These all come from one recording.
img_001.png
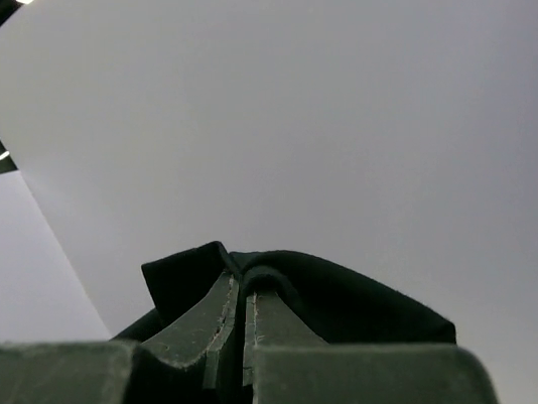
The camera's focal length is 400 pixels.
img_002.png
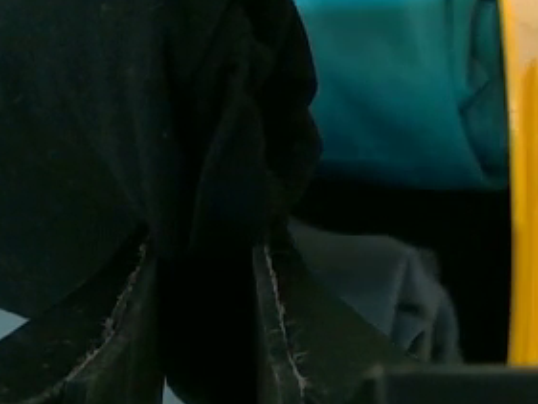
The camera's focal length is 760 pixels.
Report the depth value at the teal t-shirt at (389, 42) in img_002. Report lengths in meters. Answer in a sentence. The camera sees the teal t-shirt at (389, 42) in img_002 at a depth of 0.229m.
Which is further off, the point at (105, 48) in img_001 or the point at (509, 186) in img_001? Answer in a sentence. When the point at (105, 48) in img_001 and the point at (509, 186) in img_001 are compared by camera distance, the farther is the point at (105, 48) in img_001.
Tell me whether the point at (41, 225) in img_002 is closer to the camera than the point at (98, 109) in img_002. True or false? false
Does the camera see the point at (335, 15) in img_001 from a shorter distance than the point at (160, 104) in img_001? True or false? true
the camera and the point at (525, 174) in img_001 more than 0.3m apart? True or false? true
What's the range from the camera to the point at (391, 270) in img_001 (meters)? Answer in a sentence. The point at (391, 270) in img_001 has a depth from the camera of 0.768m.
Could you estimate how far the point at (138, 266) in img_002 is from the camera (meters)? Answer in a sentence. The estimated depth of the point at (138, 266) in img_002 from the camera is 0.113m.
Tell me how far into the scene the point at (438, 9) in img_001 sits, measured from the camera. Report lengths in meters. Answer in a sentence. The z-distance from the camera to the point at (438, 9) in img_001 is 0.624m.
